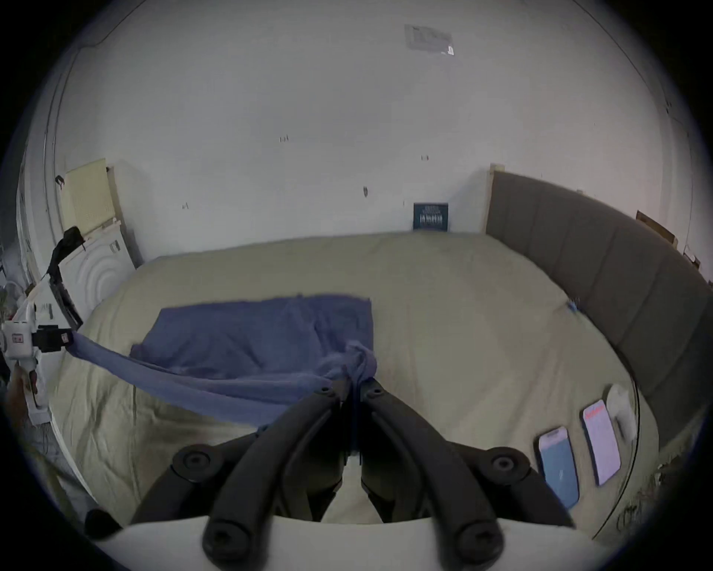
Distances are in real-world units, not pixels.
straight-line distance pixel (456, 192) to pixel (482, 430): 0.965 m
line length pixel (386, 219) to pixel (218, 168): 0.855 m
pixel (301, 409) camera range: 0.072 m
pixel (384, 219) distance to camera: 0.947 m
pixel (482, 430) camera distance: 0.218 m
